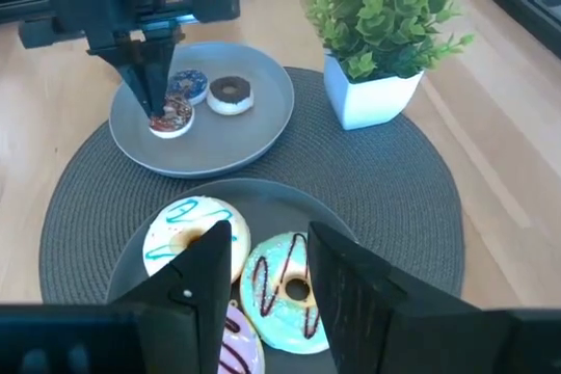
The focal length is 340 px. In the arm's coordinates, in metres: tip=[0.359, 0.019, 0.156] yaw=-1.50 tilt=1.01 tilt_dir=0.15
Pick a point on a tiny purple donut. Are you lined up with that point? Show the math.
Tiny purple donut: at (188, 84)
Where the gripper would land if lowered straight down: (282, 339)
Gap right in the image ≈ -0.085 m
Gap up in the image ≈ 0.262 m
Image right, in the arm's axes = (cos(yaw), sin(yaw)) = (cos(-1.50), sin(-1.50)) = (0.071, -0.997)
Image up, in the arm's axes = (-sin(yaw), cos(yaw)) = (0.997, 0.071)
Move = gap right * image right + gap up * image up = -0.085 * (0.071, -0.997) + 0.262 * (0.997, 0.071) = (0.255, 0.103) m
Goal = tip + move = (0.359, 0.019) + (0.255, 0.103) = (0.614, 0.122) m
Length of the move = sqrt(0.255^2 + 0.103^2) = 0.275 m
Lined up (within 0.02 m)? 0.275 >= 0.02, so no
